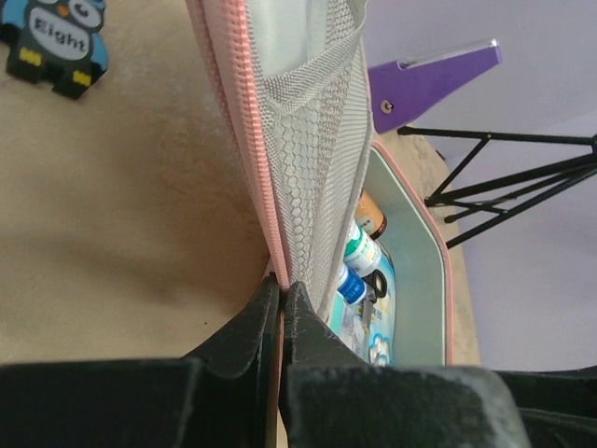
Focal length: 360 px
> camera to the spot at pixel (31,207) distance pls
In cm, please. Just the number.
19.0
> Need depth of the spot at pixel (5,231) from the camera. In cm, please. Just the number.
17.9
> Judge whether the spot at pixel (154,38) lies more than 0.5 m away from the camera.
no
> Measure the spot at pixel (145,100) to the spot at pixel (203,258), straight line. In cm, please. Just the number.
12.2
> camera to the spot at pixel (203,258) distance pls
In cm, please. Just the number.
27.2
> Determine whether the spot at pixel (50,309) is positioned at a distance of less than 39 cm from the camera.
yes
